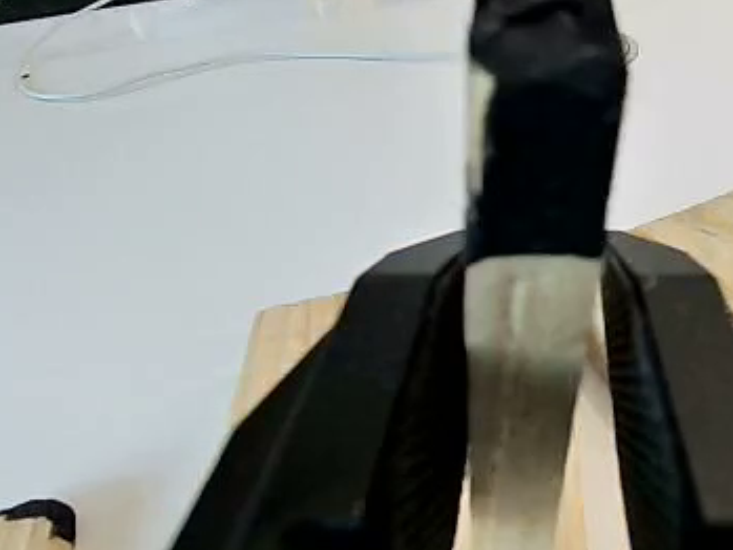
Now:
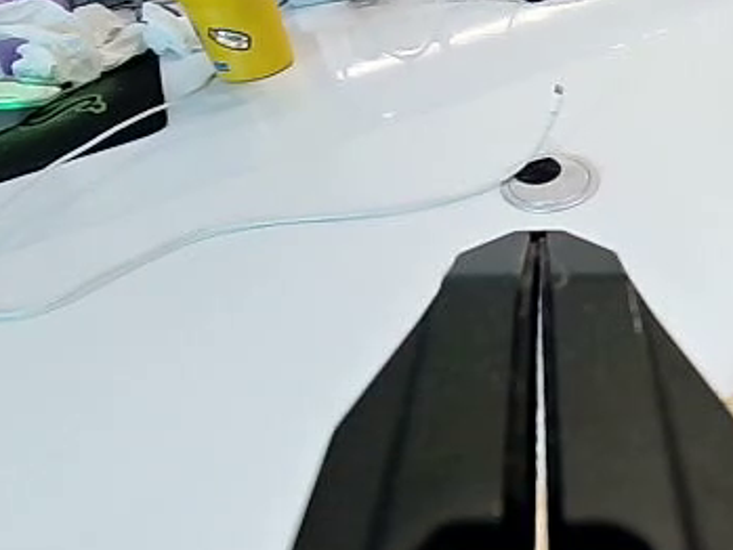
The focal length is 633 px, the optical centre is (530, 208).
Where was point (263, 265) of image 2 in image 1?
[303, 83]
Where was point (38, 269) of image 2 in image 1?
[99, 67]
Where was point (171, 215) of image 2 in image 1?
[225, 41]
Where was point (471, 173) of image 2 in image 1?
hidden
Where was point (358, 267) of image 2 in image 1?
[391, 92]
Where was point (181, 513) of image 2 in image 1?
[198, 241]
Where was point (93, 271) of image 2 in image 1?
[148, 73]
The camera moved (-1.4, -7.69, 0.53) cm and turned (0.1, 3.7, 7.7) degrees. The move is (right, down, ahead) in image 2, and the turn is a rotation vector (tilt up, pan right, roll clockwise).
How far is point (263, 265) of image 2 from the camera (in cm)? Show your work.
Same point in image 1: (303, 83)
Lens distortion: small
Without the rotation = (303, 83) rotated by (-0.1, -3.7, -7.7) degrees = (241, 116)
Disparity in y = 116 - 265 = -149 px
Pixels from centre = 116 - 208 = -92 px
Depth = (focal length * move down - pixels from centre * move ahead) / disparity = (633 * (-7.69) - (-92) * 0.53) / (-149) = (-4867.77 - (-48.76)) / (-149) = -4819.01 / (-149) = 32.3 cm
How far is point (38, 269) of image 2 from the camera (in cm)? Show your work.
Same point in image 1: (99, 67)
Lens distortion: small
Without the rotation = (99, 67) rotated by (-0.1, -3.7, -7.7) degrees = (21, 126)
Disparity in y = 126 - 269 = -143 px
Pixels from centre = 126 - 208 = -82 px
Depth = (focal length * move down - pixels from centre * move ahead) / disparity = (633 * (-7.69) - (-82) * 0.53) / (-143) = (-4867.77 - (-43.46)) / (-143) = -4824.31 / (-143) = 33.7 cm
